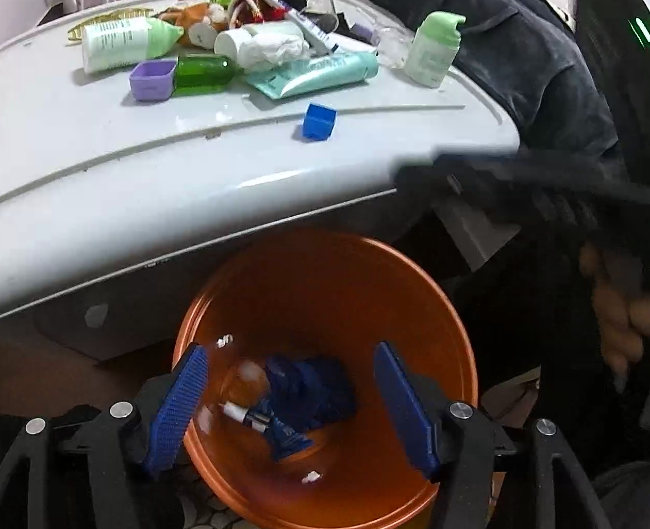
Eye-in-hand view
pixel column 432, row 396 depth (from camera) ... 84 millimeters.
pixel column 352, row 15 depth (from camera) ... 390 millimeters.
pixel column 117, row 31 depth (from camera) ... 164 millimeters.
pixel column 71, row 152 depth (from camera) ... 141 millimeters.
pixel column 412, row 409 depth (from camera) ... 81 millimeters.
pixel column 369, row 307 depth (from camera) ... 323 millimeters.
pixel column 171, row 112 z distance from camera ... 177 millimeters.
